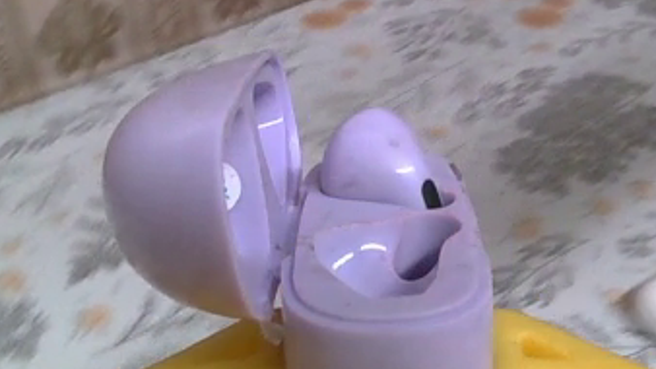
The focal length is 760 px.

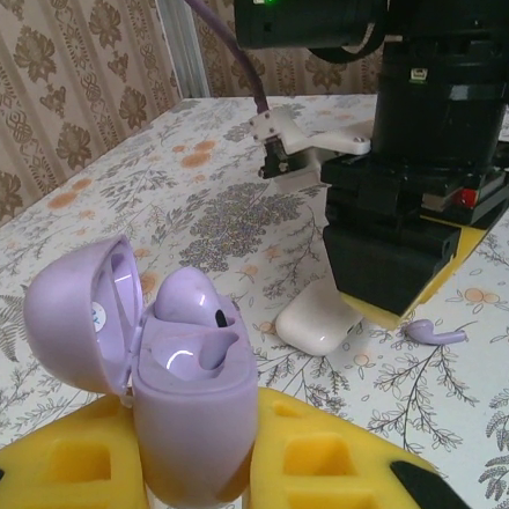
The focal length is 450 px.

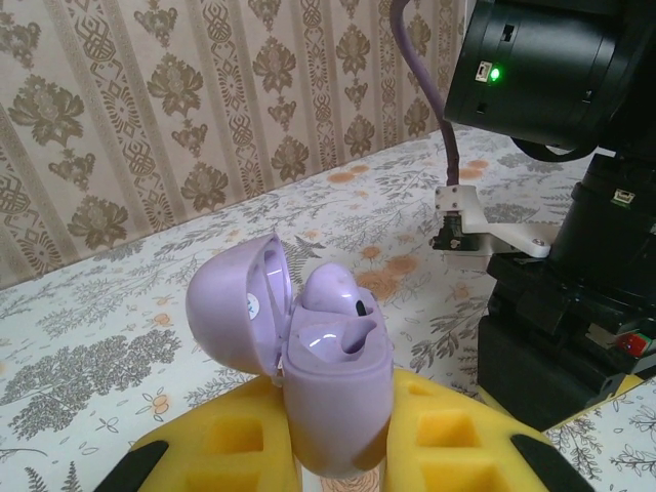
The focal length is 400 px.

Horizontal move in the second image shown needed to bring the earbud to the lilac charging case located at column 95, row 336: left.
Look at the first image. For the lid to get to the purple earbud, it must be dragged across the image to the right.
